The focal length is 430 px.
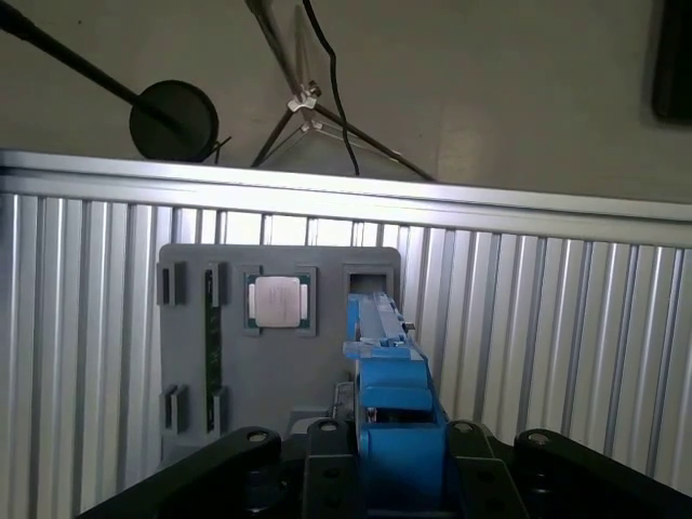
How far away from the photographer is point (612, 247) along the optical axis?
0.376m

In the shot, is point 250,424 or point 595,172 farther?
point 595,172

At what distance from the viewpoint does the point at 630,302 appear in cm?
37.5

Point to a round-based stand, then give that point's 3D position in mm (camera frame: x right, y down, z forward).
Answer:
(172, 120), at (-446, -374, 1097)

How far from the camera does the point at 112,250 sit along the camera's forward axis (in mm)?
371

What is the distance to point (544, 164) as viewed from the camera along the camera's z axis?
1149mm

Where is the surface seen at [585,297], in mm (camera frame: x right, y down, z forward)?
(212, 29, 377)

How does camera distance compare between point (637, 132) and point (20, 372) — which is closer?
point (20, 372)

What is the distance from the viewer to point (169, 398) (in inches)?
13.79

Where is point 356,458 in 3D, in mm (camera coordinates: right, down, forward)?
(2, 44, 97)

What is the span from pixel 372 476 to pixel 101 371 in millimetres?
347

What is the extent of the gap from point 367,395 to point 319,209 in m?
0.268

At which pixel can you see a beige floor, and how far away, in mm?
(519, 98), 1146 mm

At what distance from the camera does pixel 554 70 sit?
1.146m

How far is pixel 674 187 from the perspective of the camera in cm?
114.7

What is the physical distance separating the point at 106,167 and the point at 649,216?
475mm

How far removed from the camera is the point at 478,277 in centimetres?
37.6

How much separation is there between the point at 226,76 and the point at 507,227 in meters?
1.027

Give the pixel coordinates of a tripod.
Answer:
[306,101]
